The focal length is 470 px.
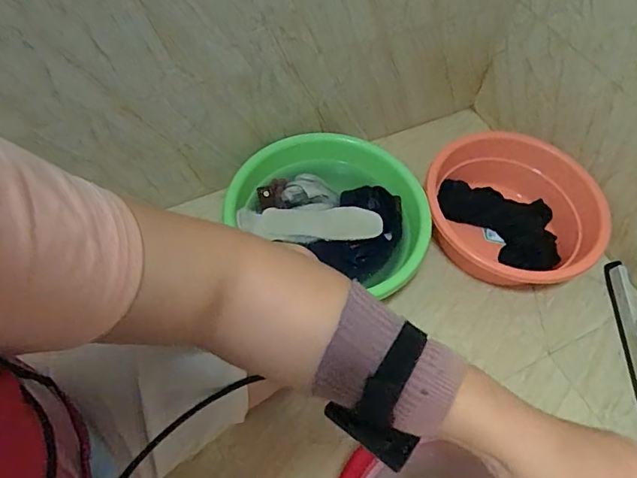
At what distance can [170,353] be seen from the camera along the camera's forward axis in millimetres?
376

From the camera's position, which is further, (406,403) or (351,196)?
(351,196)

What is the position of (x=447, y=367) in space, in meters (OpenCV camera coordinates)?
(0.083, 0.083, 0.301)

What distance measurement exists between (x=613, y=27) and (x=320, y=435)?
2.751 feet

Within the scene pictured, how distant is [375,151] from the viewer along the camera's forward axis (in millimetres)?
909

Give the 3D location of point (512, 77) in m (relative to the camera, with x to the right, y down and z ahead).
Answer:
(0.420, -0.349, 1.013)

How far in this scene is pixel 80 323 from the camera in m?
0.235

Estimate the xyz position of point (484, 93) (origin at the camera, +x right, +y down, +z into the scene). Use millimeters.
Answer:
(390, -342, 1102)

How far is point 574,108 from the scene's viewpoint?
3.031ft

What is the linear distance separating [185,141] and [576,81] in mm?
747

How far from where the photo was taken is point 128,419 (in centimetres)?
38.6

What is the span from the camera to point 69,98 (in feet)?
2.273

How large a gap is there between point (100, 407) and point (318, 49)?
28.04 inches

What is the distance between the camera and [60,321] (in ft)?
0.753

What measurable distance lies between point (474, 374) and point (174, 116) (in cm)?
66.0

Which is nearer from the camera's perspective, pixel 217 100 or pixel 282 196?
pixel 217 100

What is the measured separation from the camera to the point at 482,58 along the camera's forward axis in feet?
3.402

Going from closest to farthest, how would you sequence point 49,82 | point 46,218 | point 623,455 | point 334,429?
1. point 46,218
2. point 623,455
3. point 49,82
4. point 334,429

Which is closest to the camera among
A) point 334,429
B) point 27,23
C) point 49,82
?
point 27,23

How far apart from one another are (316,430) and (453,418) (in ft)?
1.643

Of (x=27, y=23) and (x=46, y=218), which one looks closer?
(x=46, y=218)

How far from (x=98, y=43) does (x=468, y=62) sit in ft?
2.481

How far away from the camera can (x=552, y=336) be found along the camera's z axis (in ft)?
2.865
